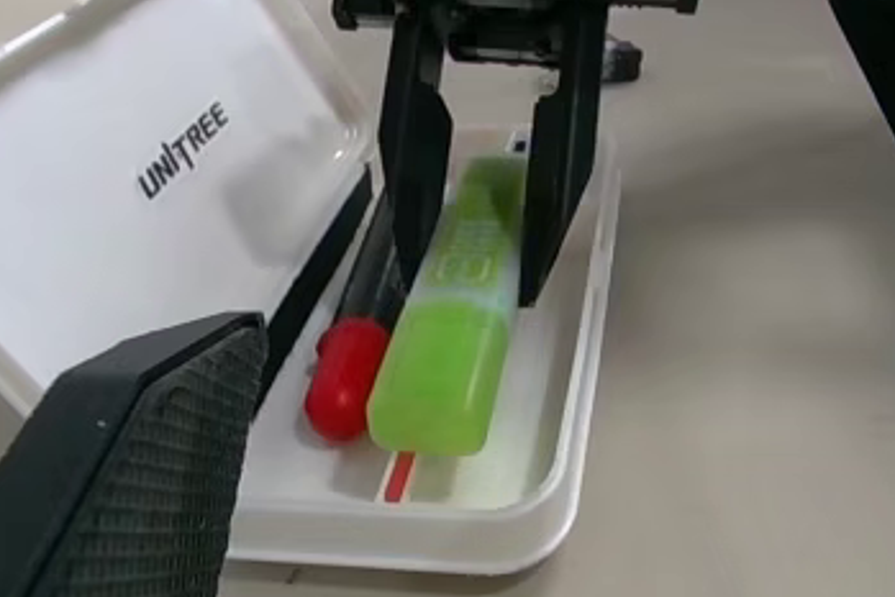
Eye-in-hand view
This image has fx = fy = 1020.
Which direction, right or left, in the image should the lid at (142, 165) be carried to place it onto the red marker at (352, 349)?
right
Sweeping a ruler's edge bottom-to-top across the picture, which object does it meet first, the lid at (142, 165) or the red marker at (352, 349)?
the red marker
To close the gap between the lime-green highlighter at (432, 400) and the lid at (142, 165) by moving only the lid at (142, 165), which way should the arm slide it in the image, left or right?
right
